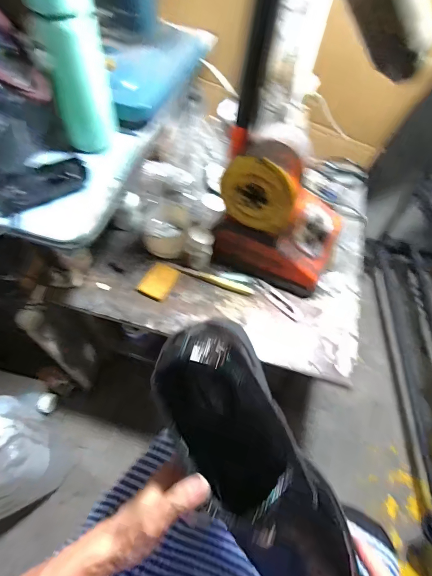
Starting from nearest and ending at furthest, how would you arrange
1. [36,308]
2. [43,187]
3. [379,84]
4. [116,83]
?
[43,187], [116,83], [36,308], [379,84]

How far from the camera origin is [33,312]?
1.862ft

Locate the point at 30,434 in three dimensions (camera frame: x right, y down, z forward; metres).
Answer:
(-0.358, 0.283, 0.641)

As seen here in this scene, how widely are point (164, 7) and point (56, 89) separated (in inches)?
14.54

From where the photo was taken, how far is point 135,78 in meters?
0.543

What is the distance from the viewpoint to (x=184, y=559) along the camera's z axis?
0.368m

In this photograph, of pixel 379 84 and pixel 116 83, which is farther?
pixel 379 84

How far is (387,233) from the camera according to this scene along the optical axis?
102.3cm

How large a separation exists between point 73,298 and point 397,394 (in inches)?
34.34

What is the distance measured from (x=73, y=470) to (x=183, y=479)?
699 mm

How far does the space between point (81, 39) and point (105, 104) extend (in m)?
0.083

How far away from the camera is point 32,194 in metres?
0.427

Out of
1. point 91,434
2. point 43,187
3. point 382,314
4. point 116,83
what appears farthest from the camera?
point 382,314

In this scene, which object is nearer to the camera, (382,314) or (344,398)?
(344,398)

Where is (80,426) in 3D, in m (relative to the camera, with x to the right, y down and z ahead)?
(-0.339, 0.347, 0.831)

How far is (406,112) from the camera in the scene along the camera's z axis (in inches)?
30.47

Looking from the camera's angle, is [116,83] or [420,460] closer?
[116,83]

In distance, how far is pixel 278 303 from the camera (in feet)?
1.991

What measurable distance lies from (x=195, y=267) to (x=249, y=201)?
161 mm

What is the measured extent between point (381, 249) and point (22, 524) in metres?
1.197

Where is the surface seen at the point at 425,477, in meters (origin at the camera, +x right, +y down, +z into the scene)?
(0.474, 0.430, 0.752)

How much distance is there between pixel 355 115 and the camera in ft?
2.696

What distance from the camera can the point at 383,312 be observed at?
3.429 ft
